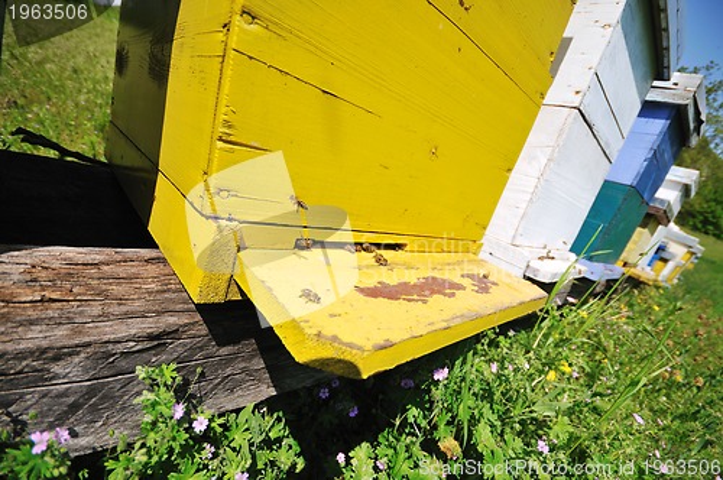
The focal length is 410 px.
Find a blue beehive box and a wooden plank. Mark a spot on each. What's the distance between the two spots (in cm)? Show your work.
Blue beehive box: at (649, 149), depth ≈ 123.1 cm
Wooden plank: at (378, 302), depth ≈ 41.7 cm
Difference across the image ≈ 90.5 cm
Depth difference = 123.1 − 41.7 = 81.4 cm
Distance = √(difference across the image² + depth difference²) = √(90.5² + 81.4²) = 121.7 cm
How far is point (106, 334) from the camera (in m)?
0.435
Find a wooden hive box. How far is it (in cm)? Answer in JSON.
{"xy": [674, 193], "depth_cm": 182.0}
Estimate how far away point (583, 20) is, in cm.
77.6
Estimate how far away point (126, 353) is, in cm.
45.0
